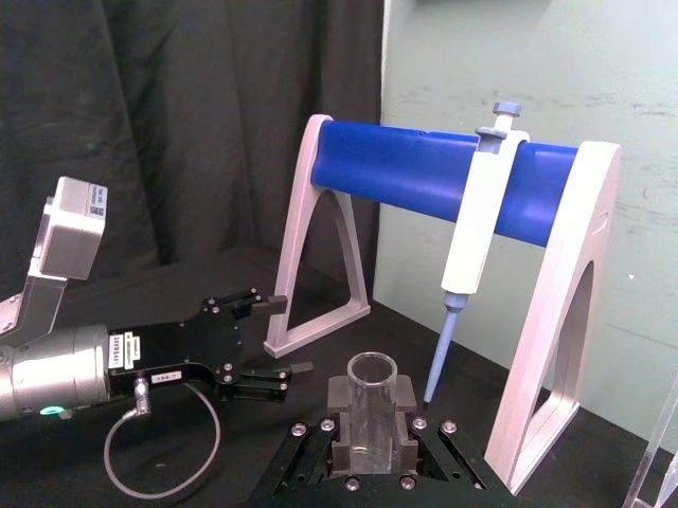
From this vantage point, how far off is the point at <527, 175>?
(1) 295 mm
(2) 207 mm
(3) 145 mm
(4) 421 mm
1
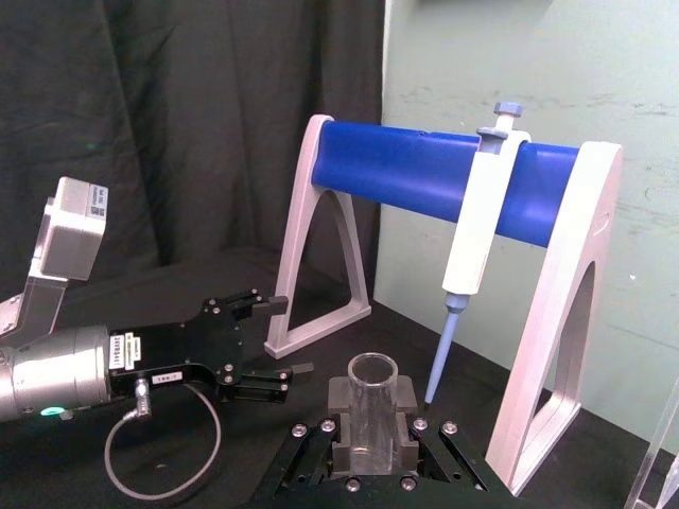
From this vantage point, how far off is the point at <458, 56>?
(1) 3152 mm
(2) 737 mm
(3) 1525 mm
2
